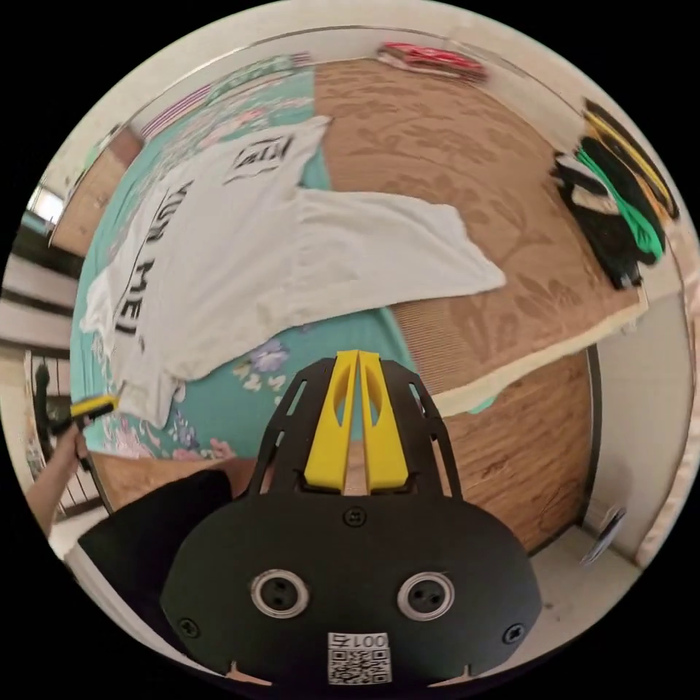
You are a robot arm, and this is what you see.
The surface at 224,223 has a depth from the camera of 24 centimeters.
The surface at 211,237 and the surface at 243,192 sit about 9 centimeters from each other.
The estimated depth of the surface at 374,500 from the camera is 5 centimeters.
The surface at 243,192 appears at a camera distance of 24 centimeters.
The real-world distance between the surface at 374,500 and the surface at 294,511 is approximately 2 centimeters.
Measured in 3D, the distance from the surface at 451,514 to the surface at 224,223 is 39 centimeters.
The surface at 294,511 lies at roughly 4 centimeters from the camera.
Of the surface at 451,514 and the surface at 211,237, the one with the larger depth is the surface at 211,237.
